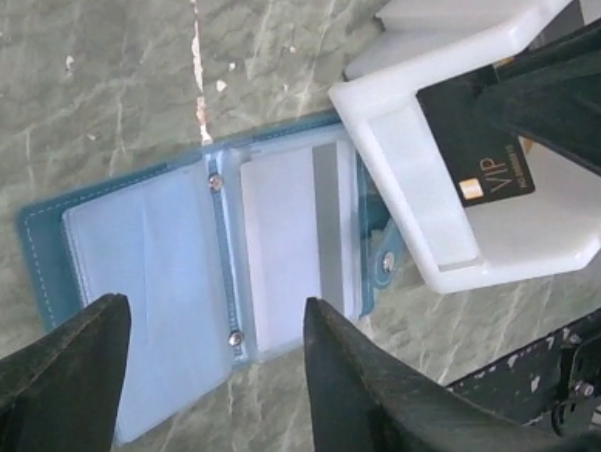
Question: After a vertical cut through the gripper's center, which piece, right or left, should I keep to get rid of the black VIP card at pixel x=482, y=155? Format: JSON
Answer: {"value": "left"}

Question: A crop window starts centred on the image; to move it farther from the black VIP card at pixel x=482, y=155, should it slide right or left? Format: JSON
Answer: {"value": "left"}

